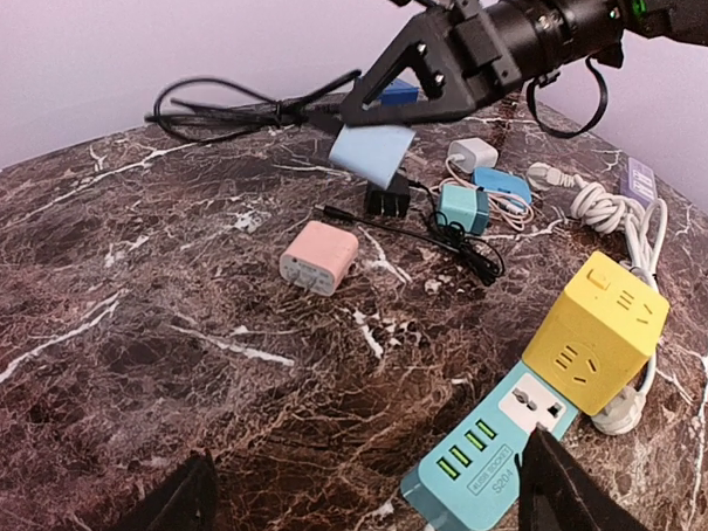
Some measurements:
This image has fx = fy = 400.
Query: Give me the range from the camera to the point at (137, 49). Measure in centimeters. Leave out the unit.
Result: 39.5
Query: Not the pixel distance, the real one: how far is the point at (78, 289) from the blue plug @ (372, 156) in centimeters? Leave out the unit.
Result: 22.9
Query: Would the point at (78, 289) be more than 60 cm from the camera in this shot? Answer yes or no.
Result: No.
